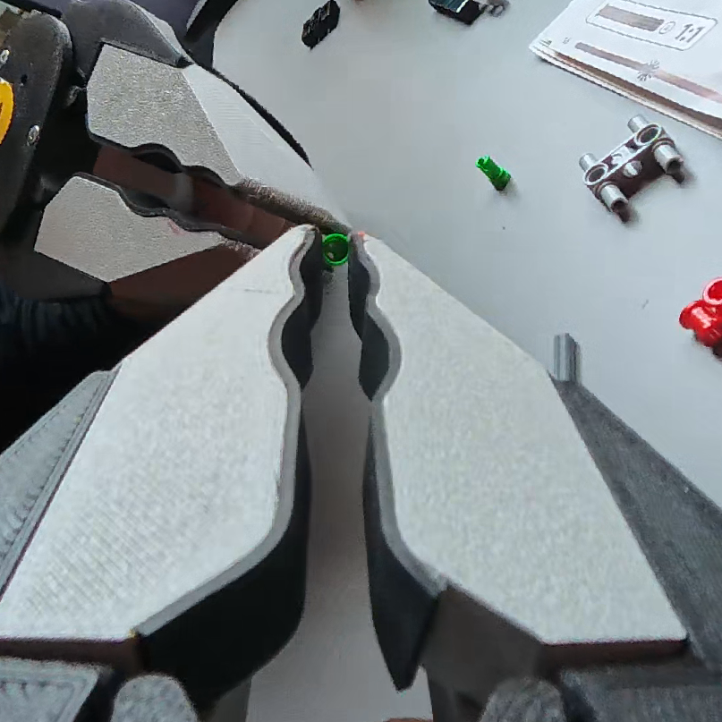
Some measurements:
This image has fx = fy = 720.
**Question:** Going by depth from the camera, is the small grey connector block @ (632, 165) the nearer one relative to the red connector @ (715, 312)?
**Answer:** no

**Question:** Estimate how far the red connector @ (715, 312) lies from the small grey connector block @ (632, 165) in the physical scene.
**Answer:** 55 mm

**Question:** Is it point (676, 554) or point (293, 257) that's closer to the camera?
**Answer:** point (676, 554)

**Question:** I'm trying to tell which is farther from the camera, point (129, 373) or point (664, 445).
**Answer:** point (664, 445)

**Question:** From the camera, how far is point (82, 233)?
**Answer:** 193 mm

